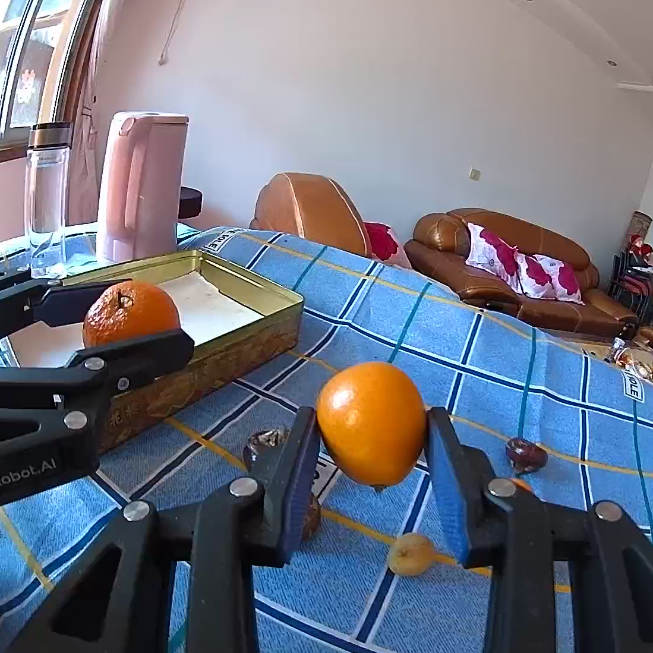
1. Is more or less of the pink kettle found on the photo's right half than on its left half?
less
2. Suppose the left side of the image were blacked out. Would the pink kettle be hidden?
yes
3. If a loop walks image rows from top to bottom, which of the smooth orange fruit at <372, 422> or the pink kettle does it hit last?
the smooth orange fruit
